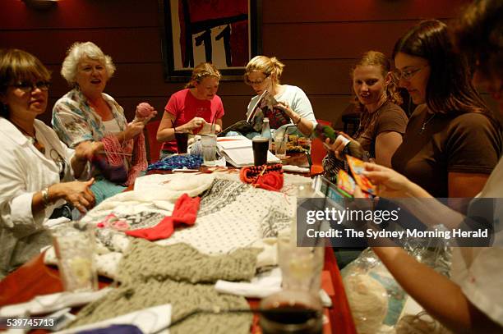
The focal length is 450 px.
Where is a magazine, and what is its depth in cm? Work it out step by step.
Location: (240, 151)
Edges: (217, 144), (280, 162)
Span in pixels = sqrt((280 - 217)^2 + (162 - 144)^2) = 66 px
True span: about 29.8 cm
Distance = focal length * true span / span in pixels = 450 * 29.8 / 66 = 203.2 cm
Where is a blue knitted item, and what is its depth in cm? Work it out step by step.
Location: (177, 162)
Edges: (147, 167), (202, 159)
Span in pixels = sqrt((202 - 147)^2 + (167 - 159)^2) = 56 px
True span: about 23.9 cm
Distance = focal length * true span / span in pixels = 450 * 23.9 / 56 = 192.1 cm
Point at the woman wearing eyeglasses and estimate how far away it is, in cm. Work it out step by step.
Location: (442, 116)
Edges: (422, 21), (462, 197)
Span in pixels = sqrt((462 - 422)^2 + (197 - 21)^2) = 180 px
True span: about 56.4 cm
Distance = focal length * true span / span in pixels = 450 * 56.4 / 180 = 141.0 cm
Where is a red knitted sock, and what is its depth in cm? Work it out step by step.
Location: (171, 221)
Edges: (137, 237), (200, 201)
Span in pixels = sqrt((200 - 137)^2 + (237 - 201)^2) = 73 px
True span: about 20.1 cm
Distance = focal length * true span / span in pixels = 450 * 20.1 / 73 = 123.9 cm
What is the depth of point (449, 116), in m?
1.412
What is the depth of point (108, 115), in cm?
248.7
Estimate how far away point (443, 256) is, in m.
1.294
